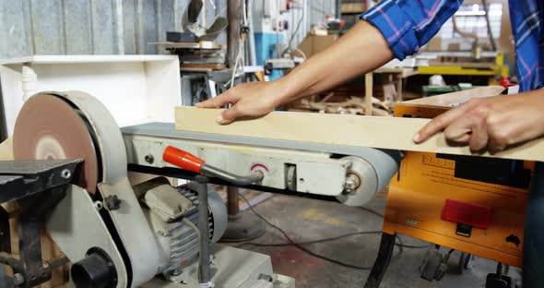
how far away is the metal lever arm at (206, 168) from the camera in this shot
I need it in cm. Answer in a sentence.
The range from the camera to the metal lever arm at (206, 168) is 115.9 centimetres.

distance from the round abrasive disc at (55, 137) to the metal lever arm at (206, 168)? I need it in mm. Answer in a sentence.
The distance separating the round abrasive disc at (55, 137) and the metal lever arm at (206, 168) is roughly 366 millimetres.

